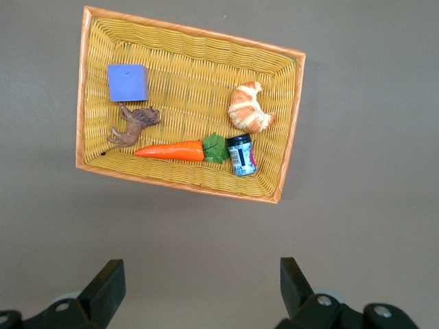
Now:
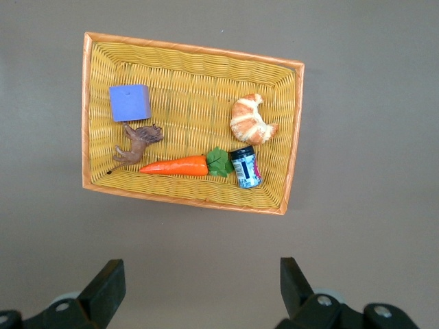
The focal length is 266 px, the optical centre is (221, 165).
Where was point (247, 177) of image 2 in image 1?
[242, 165]
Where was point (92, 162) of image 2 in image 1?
[87, 142]
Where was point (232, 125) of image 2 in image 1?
[231, 111]
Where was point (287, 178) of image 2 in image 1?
[282, 167]
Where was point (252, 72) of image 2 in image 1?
[253, 59]
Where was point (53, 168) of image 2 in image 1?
[44, 147]
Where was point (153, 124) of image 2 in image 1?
[151, 107]
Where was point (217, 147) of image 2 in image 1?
[214, 133]
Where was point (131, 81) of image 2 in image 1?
[130, 61]
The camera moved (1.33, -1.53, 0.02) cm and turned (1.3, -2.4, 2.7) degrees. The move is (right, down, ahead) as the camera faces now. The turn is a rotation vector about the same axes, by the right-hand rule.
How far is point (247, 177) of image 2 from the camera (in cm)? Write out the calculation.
Same point in image 1: (242, 165)
Lens distortion: small
With the camera's turn undone = (242, 165) rotated by (-1.3, 2.4, -2.7) degrees = (253, 170)
Parallax in y = 170 − 177 = -7 px, too small to triangulate
Depth ≈ 51.1 cm
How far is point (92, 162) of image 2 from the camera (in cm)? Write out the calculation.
Same point in image 1: (87, 142)
Lens distortion: small
With the camera's turn undone = (87, 142) rotated by (-1.3, 2.4, -2.7) degrees = (100, 154)
Parallax in x = 100 − 92 = 8 px, too small to triangulate
Depth ≈ 50.0 cm
